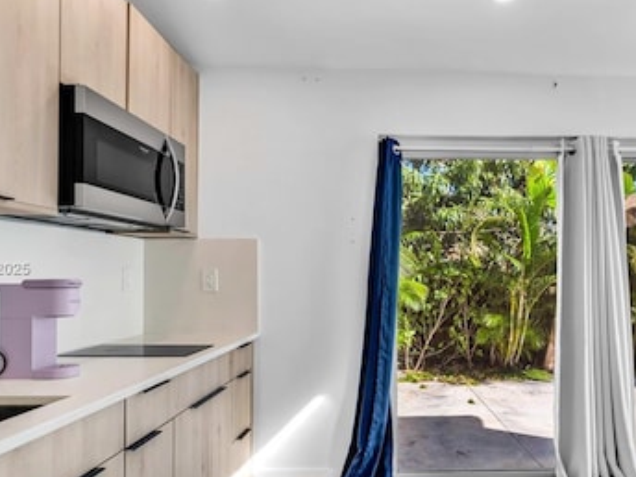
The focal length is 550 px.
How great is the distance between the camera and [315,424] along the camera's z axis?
10.0ft

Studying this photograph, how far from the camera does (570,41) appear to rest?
264cm

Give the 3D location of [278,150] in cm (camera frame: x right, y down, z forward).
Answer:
(-20, -49, 318)

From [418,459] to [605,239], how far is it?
163cm

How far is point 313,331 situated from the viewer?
10.2ft

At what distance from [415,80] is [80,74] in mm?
1821

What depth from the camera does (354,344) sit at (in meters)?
3.07

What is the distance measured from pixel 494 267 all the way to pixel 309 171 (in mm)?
1203

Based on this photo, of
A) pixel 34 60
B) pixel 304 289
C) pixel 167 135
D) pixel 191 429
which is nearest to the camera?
pixel 34 60

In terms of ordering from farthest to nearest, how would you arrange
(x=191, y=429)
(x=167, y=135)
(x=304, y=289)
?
(x=304, y=289), (x=167, y=135), (x=191, y=429)

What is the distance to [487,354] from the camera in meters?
3.09

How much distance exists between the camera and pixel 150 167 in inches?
91.9

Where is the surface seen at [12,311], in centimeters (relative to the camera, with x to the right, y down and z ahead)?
(-94, 24, 184)

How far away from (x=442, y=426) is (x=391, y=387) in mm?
491

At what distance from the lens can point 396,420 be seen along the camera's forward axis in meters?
3.11

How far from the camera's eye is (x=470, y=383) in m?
3.10

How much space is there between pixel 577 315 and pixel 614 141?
995mm

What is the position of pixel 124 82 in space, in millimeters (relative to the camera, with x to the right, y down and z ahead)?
(-714, -584, 2230)

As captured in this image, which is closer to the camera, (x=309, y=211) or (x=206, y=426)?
(x=206, y=426)

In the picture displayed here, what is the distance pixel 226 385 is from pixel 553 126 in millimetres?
2250

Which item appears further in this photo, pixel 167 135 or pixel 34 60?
pixel 167 135

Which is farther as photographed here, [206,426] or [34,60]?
[206,426]

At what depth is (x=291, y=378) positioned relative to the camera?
122 inches
